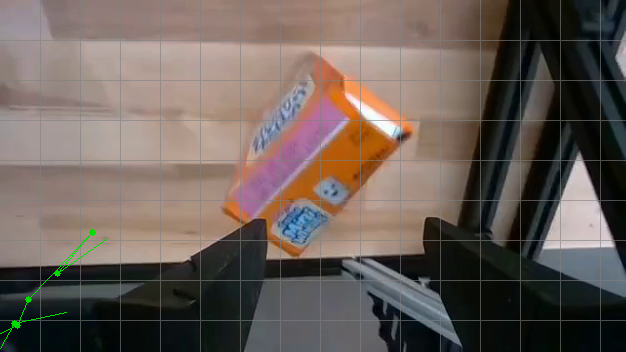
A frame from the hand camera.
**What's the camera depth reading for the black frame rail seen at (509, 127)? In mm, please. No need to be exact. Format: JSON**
{"estimate_mm": 238}

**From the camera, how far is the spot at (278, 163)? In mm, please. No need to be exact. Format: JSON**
{"estimate_mm": 126}

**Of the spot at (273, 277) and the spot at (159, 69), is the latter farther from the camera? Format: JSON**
{"estimate": false}

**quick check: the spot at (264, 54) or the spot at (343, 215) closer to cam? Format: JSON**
{"estimate": "spot at (264, 54)"}

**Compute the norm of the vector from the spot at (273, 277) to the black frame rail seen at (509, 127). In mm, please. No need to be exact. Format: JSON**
{"estimate_mm": 237}

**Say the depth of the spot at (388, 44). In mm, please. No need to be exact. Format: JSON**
{"estimate_mm": 226}

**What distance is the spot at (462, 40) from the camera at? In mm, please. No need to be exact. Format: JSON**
{"estimate_mm": 230}

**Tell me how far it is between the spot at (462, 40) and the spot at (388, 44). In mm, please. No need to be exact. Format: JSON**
{"estimate_mm": 55}

